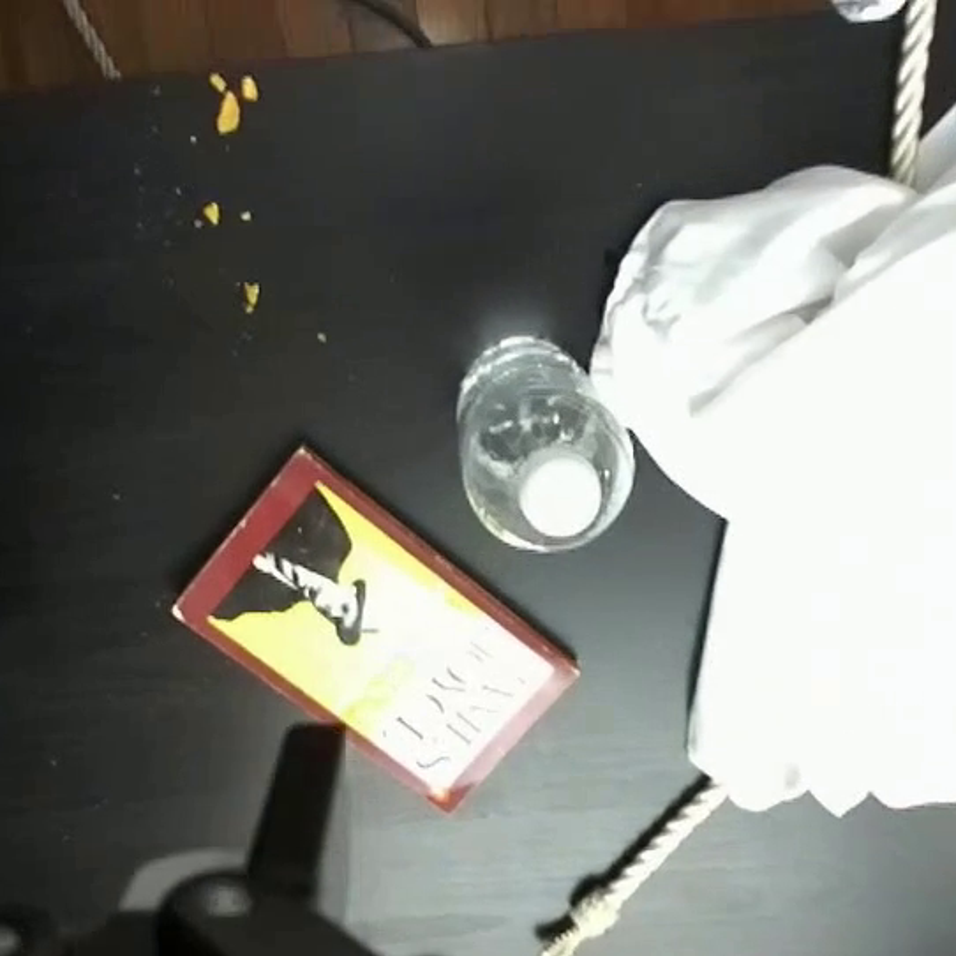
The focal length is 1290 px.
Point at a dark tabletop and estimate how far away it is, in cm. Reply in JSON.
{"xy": [23, 353], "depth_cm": 61.7}
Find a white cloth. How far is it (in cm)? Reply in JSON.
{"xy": [903, 510], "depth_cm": 58.7}
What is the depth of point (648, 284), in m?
0.586
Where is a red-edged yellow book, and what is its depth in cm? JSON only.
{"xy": [374, 635], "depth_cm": 65.5}
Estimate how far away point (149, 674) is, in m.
0.675
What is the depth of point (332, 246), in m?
0.601
